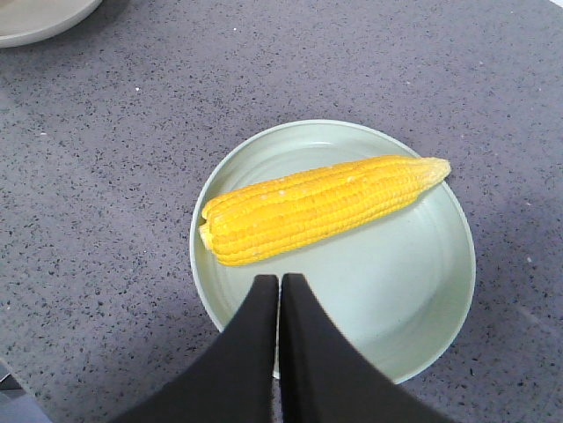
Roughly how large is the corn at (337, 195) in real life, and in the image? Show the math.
Real size ≈ 17.8 cm
Edges: (202, 239), (446, 161)
Apparent size = sqrt((446 - 202)^2 + (239 - 161)^2) = 256 px
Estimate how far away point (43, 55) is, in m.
0.37
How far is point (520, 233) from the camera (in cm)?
33.8
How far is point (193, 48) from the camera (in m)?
0.39
